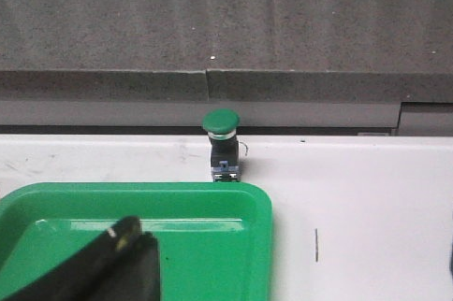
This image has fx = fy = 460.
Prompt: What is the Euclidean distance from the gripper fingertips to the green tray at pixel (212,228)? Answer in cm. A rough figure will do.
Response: 35

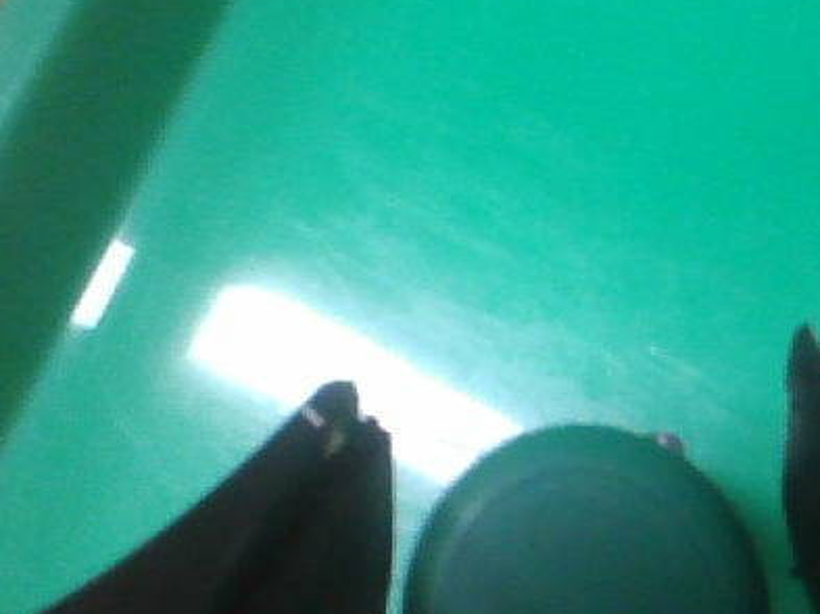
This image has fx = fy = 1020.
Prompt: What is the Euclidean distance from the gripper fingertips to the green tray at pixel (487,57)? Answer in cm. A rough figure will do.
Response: 11

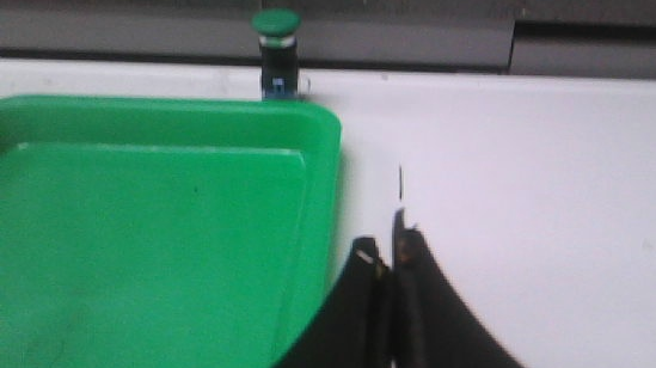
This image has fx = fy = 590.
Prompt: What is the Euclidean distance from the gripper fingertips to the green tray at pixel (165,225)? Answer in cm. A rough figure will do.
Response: 27

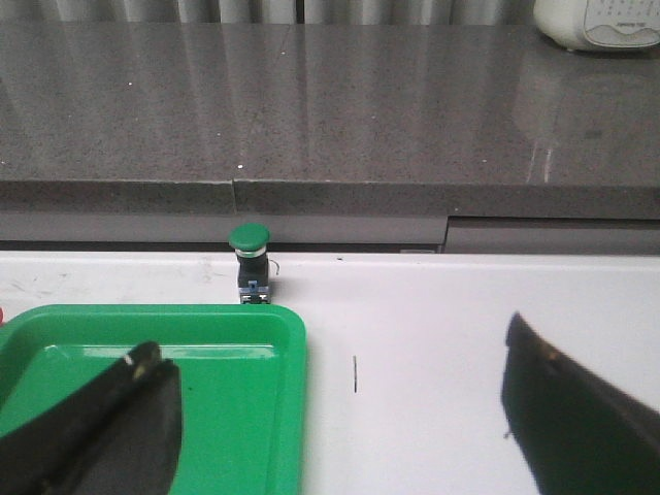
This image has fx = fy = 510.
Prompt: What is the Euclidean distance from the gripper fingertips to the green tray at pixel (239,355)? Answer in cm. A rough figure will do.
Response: 35

